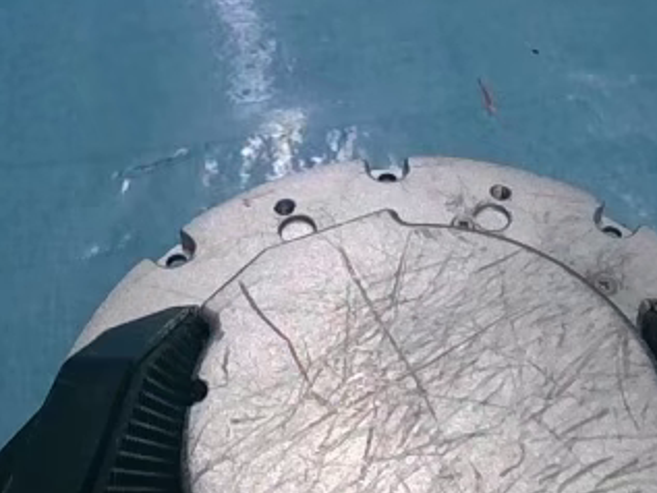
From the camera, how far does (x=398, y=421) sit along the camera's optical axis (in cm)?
8.9

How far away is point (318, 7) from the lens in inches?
8.26

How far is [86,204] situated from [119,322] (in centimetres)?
8.2

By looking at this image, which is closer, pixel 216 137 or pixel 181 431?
pixel 181 431

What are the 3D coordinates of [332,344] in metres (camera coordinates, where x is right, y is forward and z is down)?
(0.000, 0.096, 0.011)

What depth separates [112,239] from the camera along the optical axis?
0.559 ft

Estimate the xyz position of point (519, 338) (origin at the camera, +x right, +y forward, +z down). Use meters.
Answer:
(0.022, 0.095, 0.011)

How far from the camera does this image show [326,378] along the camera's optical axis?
0.305ft

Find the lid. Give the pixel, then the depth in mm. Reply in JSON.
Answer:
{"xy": [436, 458], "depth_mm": 86}

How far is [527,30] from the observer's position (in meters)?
0.20

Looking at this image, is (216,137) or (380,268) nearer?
(380,268)

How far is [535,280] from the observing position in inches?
3.96

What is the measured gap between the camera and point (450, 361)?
0.09 meters

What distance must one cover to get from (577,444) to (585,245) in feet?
0.11

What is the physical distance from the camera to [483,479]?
0.08m

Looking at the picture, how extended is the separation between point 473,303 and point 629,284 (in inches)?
0.85

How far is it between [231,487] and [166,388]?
0.040 feet

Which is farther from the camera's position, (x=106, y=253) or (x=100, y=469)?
(x=106, y=253)
